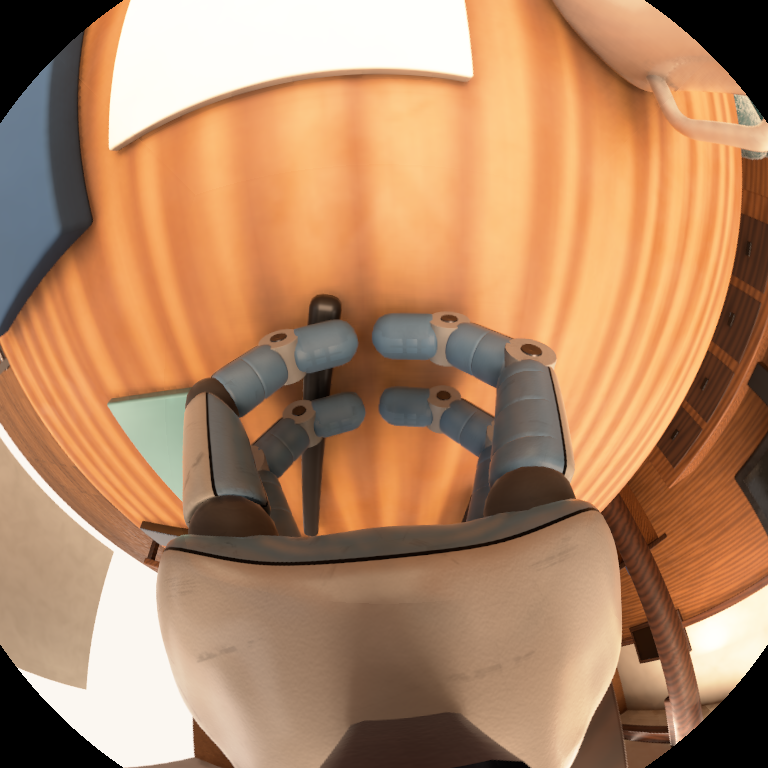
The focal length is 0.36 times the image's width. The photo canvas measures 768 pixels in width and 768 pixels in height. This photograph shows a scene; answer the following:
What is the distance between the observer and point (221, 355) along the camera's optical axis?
0.126 metres

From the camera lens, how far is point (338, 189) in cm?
9.0

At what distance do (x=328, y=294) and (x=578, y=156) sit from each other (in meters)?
0.140

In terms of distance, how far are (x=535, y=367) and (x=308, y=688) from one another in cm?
8.2

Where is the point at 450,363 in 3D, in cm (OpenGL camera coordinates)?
(2.4, 0.8, -10.0)

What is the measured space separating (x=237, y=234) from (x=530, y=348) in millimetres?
120

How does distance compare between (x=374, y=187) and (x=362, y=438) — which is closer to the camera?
(x=374, y=187)

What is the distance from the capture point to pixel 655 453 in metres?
1.264

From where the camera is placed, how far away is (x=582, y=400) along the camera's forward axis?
0.172 m

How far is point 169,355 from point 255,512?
12.7 cm

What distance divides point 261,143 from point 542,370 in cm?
12.9

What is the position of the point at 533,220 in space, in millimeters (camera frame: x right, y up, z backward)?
(68, 75, -100)

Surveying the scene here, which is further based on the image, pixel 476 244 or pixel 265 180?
pixel 476 244

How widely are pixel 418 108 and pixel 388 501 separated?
251 millimetres

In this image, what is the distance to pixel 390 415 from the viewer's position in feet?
0.408

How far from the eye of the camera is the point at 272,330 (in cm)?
12.2

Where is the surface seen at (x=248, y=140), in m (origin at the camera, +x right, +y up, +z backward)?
(-0.053, 0.096, -0.071)

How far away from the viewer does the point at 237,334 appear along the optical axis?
12.1cm

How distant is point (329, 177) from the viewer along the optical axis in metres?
0.086

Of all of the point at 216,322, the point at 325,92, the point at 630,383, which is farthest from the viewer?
the point at 630,383

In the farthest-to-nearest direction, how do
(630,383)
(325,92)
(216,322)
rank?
1. (630,383)
2. (216,322)
3. (325,92)

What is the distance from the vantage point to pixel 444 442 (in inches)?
7.03

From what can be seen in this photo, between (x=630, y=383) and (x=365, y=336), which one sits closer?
(x=365, y=336)
